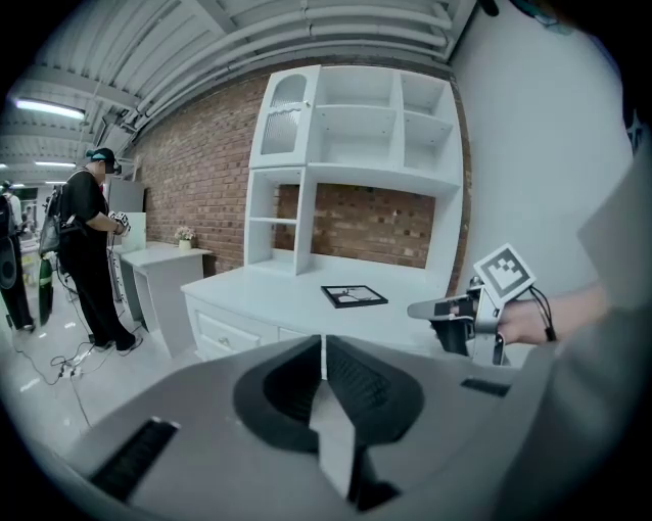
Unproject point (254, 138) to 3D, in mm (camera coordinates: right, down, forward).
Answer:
(-355, -616, 614)

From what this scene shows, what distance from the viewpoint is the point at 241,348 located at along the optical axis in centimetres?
40.0

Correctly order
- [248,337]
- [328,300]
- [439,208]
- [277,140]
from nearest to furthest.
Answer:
1. [248,337]
2. [328,300]
3. [277,140]
4. [439,208]

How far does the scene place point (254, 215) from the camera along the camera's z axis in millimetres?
737

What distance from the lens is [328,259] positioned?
90.1cm

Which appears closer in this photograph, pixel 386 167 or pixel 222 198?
pixel 386 167

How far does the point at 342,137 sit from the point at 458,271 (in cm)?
113.3

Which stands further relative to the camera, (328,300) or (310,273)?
(310,273)

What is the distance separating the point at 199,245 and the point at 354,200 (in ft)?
4.400

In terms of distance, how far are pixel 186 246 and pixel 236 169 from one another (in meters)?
0.765

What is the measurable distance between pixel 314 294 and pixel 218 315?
316 millimetres

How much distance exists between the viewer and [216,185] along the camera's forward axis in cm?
103.1

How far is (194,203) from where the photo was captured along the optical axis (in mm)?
1093

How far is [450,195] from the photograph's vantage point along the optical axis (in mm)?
599

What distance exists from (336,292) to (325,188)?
68.1 cm

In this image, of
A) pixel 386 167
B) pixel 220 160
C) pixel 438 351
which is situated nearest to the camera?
pixel 438 351

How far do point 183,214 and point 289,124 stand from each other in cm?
132.9

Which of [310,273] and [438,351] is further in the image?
[310,273]

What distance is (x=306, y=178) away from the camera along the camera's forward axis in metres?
0.641

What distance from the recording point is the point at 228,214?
3.447 ft

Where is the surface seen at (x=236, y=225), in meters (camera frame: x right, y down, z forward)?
(-0.674, -0.267, 1.053)

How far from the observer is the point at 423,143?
0.682m

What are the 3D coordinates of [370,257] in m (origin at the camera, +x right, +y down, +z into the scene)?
(0.278, -0.016, 0.944)
